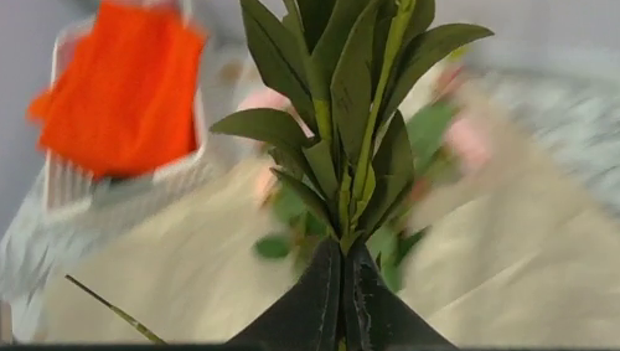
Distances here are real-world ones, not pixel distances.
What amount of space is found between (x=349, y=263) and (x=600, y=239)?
418 mm

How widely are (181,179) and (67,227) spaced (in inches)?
7.98

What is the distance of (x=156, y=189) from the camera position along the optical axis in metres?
0.612

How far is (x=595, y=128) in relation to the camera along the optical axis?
0.502 meters

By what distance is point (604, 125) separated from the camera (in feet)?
1.643

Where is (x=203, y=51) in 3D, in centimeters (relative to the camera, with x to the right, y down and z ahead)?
(-12.3, -14.5, 64.0)

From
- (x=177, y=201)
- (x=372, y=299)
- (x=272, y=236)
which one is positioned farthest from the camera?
(x=177, y=201)

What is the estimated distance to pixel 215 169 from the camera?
0.611 meters

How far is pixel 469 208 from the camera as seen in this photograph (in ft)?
1.684

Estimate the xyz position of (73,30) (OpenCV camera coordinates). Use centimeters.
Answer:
(-31.8, -19.6, 75.1)

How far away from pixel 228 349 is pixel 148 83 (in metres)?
0.635

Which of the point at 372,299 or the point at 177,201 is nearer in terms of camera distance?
the point at 372,299

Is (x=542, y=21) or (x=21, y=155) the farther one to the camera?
(x=21, y=155)

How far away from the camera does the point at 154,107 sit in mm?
614

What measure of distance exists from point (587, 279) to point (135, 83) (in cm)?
51.7

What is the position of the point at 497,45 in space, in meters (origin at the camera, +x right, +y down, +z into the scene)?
(0.202, -0.140, 0.565)

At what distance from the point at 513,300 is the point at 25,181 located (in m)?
0.688

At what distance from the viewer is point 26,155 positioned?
2.687 ft

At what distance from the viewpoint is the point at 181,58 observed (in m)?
0.624

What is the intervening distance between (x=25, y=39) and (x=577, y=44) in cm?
72.4

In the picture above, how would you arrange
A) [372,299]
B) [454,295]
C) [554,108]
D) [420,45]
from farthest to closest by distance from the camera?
1. [554,108]
2. [454,295]
3. [420,45]
4. [372,299]

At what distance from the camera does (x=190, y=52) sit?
2.045 ft

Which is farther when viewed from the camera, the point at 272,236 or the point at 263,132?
the point at 272,236
